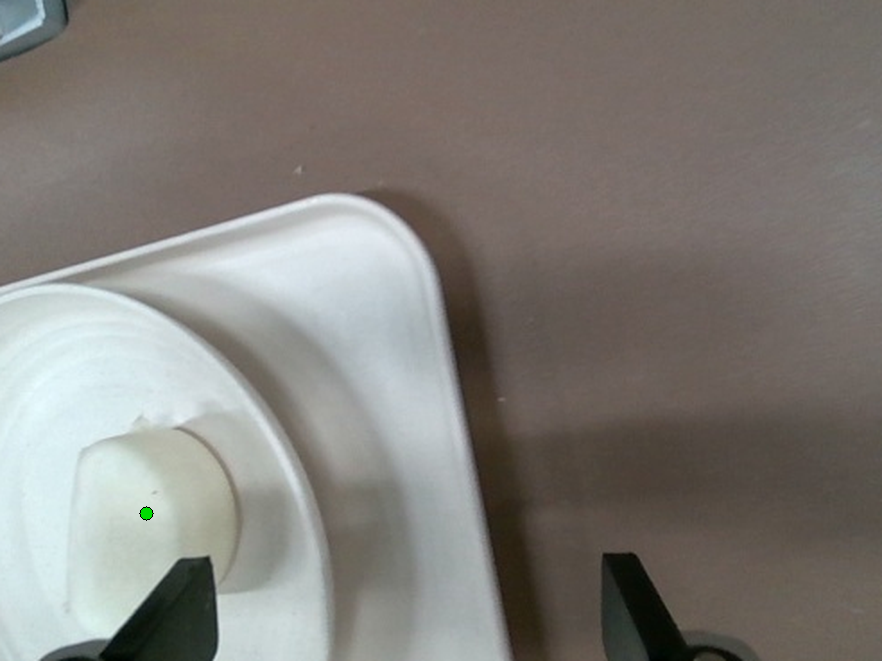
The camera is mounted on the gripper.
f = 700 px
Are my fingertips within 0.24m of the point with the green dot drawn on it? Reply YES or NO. YES.
